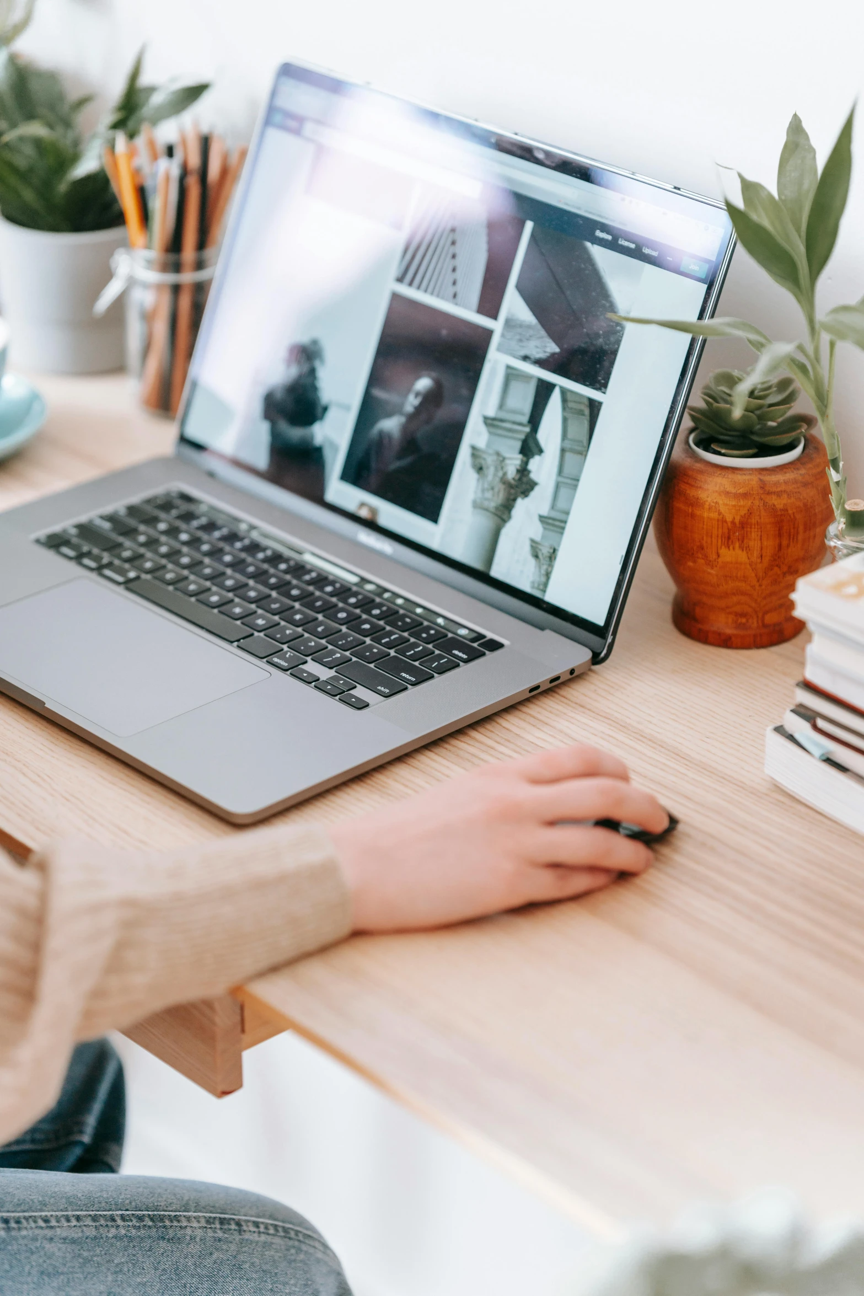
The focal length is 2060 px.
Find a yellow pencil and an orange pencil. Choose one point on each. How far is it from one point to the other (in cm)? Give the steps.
Yellow pencil: at (130, 193), depth ~ 128.4 cm
Orange pencil: at (187, 266), depth ~ 130.6 cm
Offset across the image ~ 5.3 cm
Depth offset = 130.6 - 128.4 = 2.2 cm
Distance = sqrt(offset across the image**2 + depth offset**2) = sqrt(5.3**2 + 2.2**2) = 5.7 cm
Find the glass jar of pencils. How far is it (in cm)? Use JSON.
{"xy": [164, 317], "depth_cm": 131.8}
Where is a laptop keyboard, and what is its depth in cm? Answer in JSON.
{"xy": [271, 599], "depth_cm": 109.3}
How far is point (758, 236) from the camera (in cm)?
98.0
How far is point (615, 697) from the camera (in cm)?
105.7
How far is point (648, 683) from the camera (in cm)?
107.1
